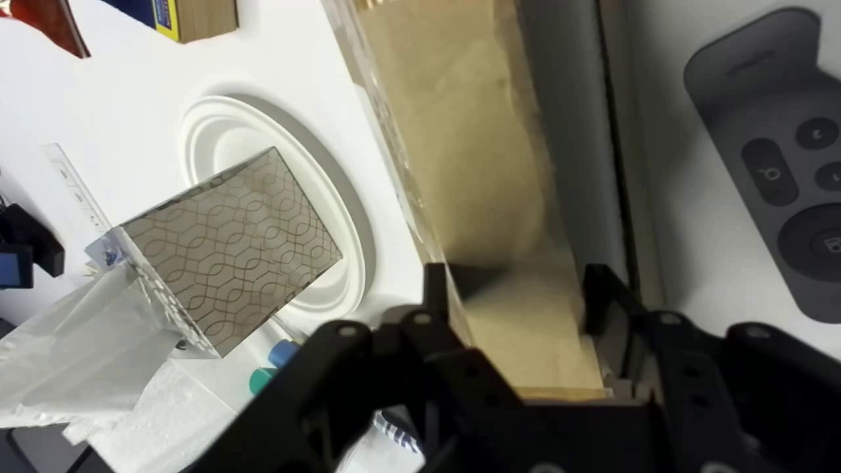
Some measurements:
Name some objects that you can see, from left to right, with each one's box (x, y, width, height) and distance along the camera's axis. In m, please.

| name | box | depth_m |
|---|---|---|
| white tissue | [0, 265, 181, 176] | 0.320 |
| black electronic device | [0, 204, 65, 84] | 0.973 |
| white ruler | [41, 143, 70, 91] | 0.711 |
| patterned tissue box | [104, 148, 238, 208] | 0.348 |
| white paper plate | [179, 96, 187, 225] | 0.426 |
| gray remote control | [684, 8, 157, 315] | 0.192 |

